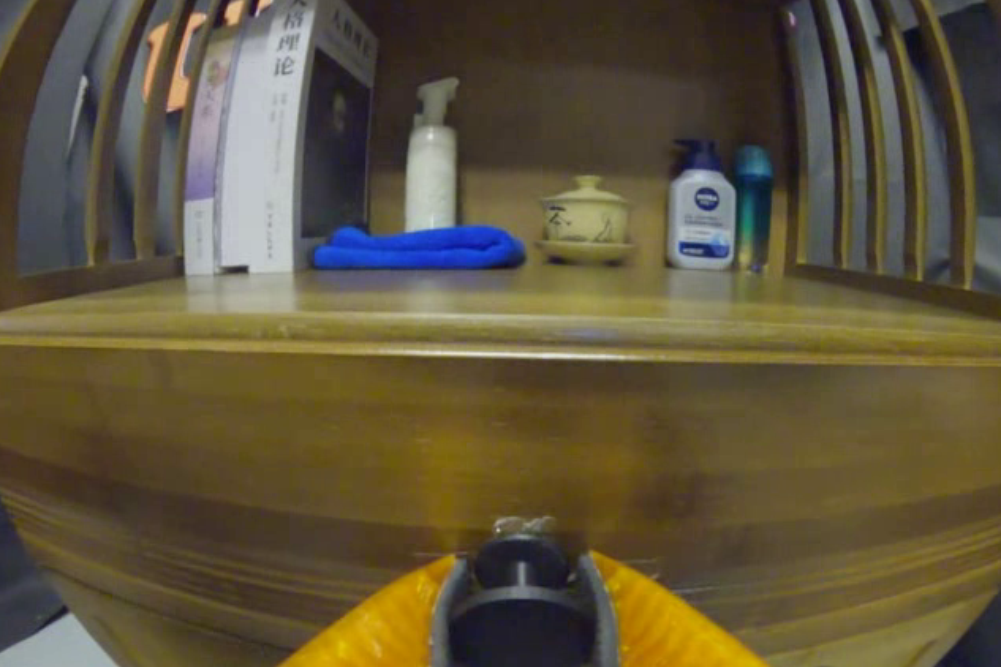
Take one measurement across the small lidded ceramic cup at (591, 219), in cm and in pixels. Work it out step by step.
True size ≈ 6.9 cm
Edges: (543, 219), (628, 219)
Size in pixels = 628 - 543 = 85 px
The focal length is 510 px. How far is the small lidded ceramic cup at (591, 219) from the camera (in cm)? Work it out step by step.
Depth = focal length × true size / size in pixels = 510 × 6.9 / 85 = 41.4 cm
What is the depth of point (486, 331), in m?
0.138
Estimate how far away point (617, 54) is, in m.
0.415
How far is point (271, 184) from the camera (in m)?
0.298
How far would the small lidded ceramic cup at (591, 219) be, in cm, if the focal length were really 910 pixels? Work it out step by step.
Depth = focal length × true size / size in pixels = 910 × 6.9 / 85 = 73.9 cm
